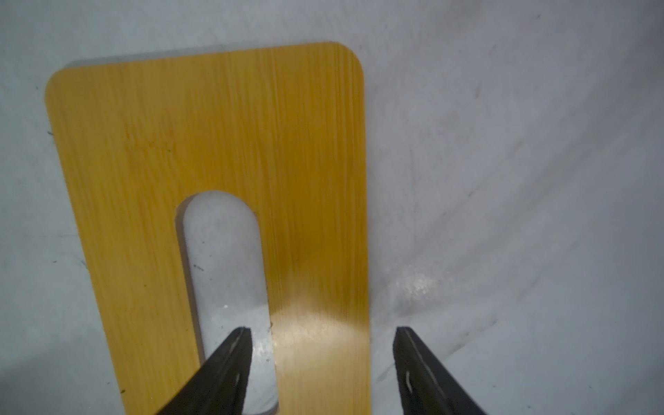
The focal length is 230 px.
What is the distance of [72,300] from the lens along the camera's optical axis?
11.2cm

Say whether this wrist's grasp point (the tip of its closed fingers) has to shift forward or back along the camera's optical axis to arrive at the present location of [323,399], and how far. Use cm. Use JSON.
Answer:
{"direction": "forward", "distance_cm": 1.8}

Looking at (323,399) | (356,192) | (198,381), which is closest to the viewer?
(198,381)

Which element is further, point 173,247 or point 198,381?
point 173,247

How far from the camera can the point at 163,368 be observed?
11.2cm

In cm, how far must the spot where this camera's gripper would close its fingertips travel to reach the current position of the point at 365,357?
2.7

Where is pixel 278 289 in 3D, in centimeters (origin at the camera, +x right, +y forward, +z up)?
(-2.0, 10.2, -3.3)

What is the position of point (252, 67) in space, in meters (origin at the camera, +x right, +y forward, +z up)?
(-0.026, 0.086, 0.049)

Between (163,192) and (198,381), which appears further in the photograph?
(163,192)

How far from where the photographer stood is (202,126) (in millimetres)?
91

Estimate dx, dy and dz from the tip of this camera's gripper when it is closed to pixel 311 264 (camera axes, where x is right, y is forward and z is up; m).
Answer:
(-0.006, 0.004, 0.028)

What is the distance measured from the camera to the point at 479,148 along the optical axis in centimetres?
9.2

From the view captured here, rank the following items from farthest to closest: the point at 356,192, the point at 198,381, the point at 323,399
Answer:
1. the point at 323,399
2. the point at 356,192
3. the point at 198,381

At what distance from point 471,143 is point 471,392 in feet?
0.359

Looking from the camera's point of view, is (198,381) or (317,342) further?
(317,342)

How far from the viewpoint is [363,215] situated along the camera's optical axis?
9.5 cm

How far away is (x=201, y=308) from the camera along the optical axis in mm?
110

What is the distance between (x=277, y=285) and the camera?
10.2 cm

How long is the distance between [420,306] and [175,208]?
114mm

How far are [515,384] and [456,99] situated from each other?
12.6 centimetres

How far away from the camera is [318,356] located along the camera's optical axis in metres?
0.109

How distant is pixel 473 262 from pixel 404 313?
3.7 cm

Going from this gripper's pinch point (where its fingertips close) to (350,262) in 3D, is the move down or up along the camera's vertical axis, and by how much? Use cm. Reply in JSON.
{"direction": "up", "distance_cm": 2.9}

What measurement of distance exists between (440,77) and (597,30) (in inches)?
2.21

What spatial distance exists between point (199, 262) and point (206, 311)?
0.023 m

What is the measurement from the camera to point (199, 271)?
0.107 metres

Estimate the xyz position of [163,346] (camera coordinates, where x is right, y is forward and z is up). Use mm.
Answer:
(-76, 110, -61)
